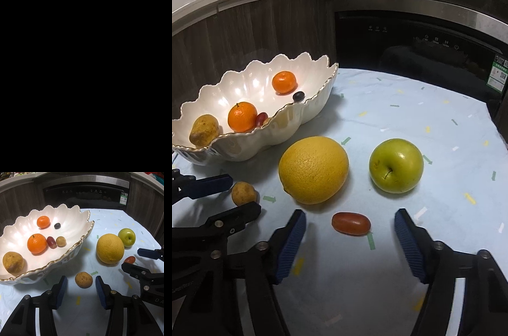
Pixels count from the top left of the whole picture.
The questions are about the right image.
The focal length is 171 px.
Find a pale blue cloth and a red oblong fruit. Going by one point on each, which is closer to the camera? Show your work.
Pale blue cloth: at (444, 120), depth: about 23.0 cm
Red oblong fruit: at (351, 223), depth: about 12.3 cm
Comparison: 12.3 < 23.0
Closer to the camera: red oblong fruit
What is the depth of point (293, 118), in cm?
14.7
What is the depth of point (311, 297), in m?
0.094
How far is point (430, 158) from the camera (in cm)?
17.9
